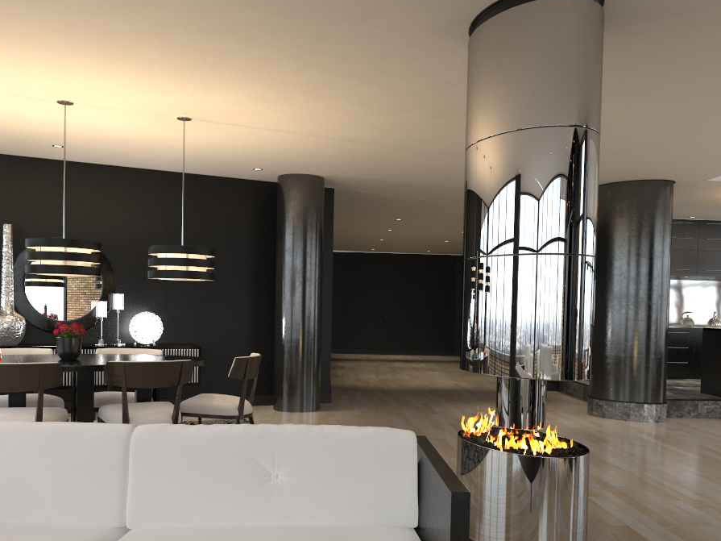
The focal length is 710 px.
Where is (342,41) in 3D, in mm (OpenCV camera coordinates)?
(-101, -1304, 4207)

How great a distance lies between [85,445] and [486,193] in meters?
2.22

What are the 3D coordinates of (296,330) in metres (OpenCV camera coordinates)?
(-0.73, 0.70, 8.15)

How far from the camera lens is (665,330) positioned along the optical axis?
8020 millimetres

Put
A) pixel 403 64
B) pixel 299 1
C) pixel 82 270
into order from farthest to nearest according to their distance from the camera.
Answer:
pixel 82 270, pixel 403 64, pixel 299 1

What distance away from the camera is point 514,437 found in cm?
351

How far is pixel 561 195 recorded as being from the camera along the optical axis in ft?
11.0

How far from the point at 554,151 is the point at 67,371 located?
11.7ft

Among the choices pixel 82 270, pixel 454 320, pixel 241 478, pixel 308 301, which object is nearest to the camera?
pixel 241 478

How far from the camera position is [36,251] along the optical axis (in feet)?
17.3

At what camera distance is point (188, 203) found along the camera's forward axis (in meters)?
8.36

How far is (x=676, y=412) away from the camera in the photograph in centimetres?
832

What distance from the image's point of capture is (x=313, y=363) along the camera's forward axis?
8.22m

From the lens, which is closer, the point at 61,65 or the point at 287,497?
the point at 287,497

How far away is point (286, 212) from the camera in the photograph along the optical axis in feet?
27.1

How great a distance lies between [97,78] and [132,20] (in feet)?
3.80

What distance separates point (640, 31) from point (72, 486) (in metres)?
3.57

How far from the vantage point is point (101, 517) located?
7.41 ft

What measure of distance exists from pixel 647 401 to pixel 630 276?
1.44m

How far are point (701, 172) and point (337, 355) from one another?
38.5ft

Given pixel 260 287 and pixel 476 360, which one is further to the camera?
pixel 260 287

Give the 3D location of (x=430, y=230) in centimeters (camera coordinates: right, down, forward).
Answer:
(133, -76, 1360)
